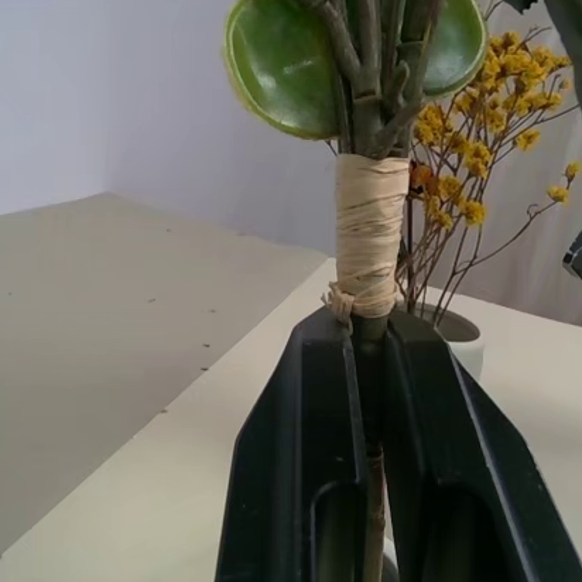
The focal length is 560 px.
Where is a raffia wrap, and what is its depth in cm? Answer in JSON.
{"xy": [365, 232], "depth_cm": 8.8}
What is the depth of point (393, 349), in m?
0.080
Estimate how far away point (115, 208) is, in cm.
85.5
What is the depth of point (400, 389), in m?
0.073
